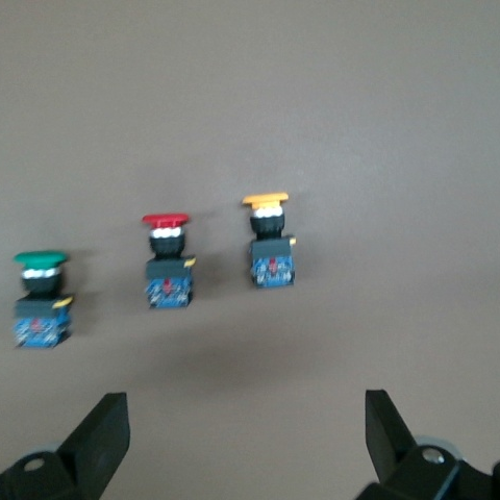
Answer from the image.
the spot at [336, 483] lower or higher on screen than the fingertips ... lower
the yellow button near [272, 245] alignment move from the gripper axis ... 0.5 inches to the right / 1.7 inches up
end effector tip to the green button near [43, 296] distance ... 10.2 inches
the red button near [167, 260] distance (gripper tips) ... 7.8 inches
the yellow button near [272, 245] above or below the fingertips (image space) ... above
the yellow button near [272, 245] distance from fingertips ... 7.4 inches
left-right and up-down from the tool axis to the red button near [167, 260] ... 3.0 inches to the left / 1.2 inches up
